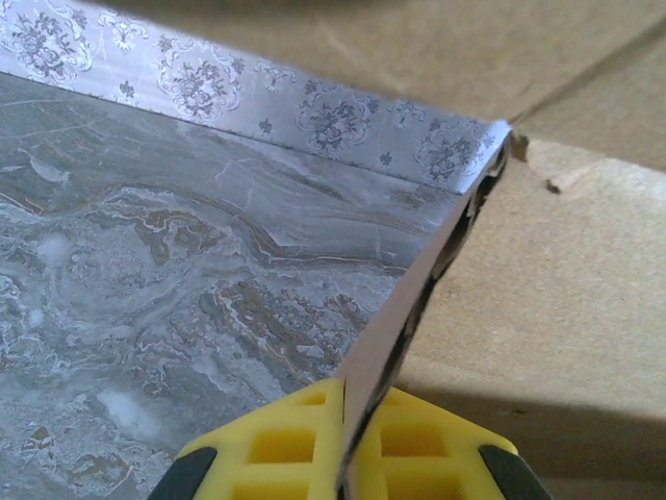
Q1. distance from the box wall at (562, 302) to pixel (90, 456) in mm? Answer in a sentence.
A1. The distance is about 190 millimeters.

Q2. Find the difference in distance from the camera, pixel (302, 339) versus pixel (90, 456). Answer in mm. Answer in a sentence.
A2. My estimate is 72 millimeters.

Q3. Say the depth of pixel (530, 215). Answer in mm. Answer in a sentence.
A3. I'd estimate 63 millimeters.

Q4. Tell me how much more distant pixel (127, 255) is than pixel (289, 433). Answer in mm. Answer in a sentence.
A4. My estimate is 173 millimeters.

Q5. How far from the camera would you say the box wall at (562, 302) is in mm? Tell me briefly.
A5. 83 millimeters or so.

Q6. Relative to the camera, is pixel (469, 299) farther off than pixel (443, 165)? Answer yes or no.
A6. no

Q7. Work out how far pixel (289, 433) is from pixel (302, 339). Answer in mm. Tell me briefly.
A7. 174 millimeters

